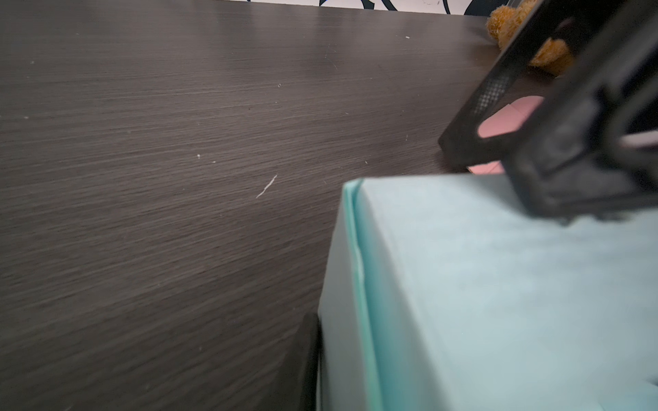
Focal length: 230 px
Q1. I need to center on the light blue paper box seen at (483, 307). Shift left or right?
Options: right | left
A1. right

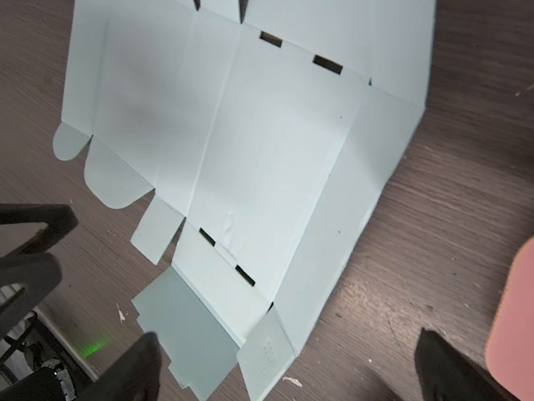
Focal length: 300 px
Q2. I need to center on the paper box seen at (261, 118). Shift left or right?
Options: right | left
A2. left

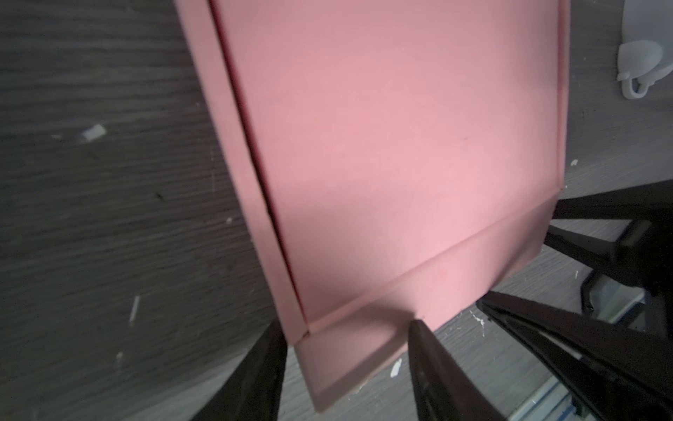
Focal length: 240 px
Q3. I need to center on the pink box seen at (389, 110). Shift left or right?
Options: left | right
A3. right

